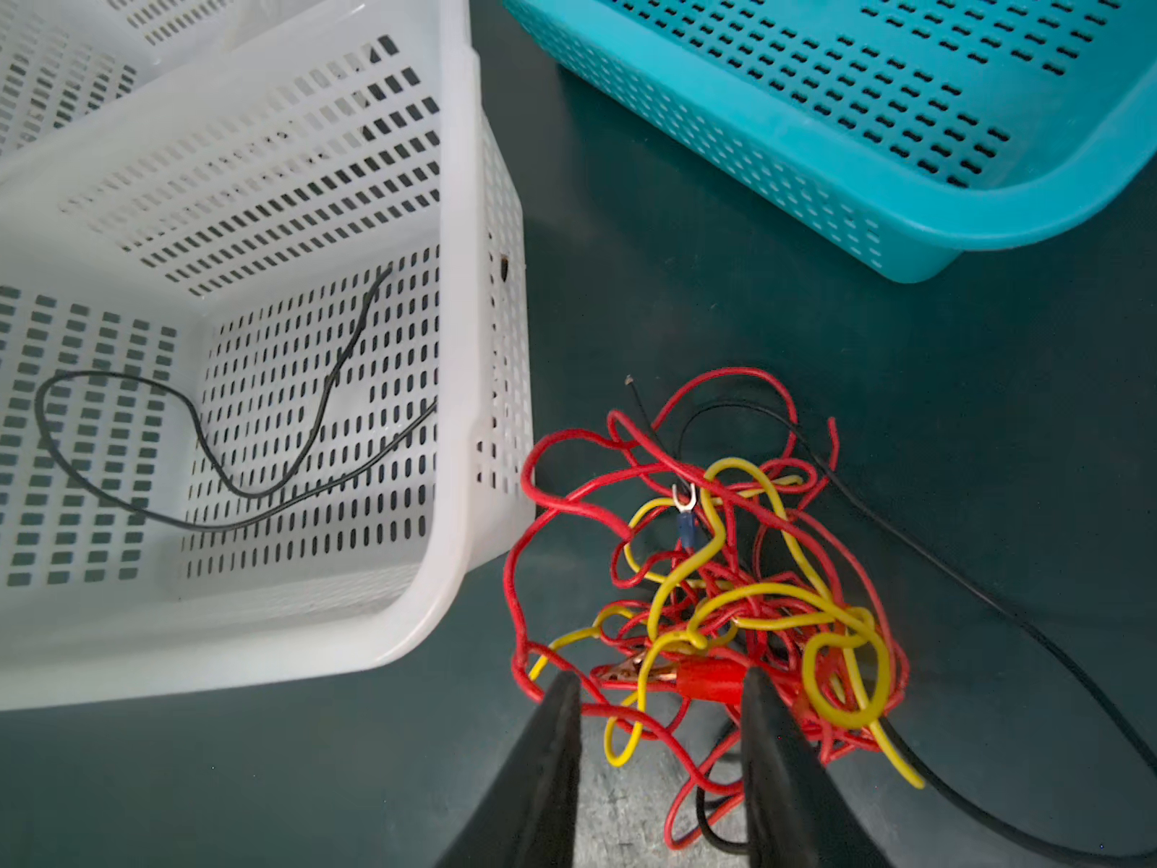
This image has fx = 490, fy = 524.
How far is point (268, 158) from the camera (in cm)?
27.5
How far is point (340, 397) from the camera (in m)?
0.311
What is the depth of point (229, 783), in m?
0.275
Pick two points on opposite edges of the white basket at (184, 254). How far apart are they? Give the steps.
Real size ≈ 26.8 cm
Edges: (215, 58), (241, 683)
Size in pixels = √((241 − 215)² + (683 − 58)²) = 626 px
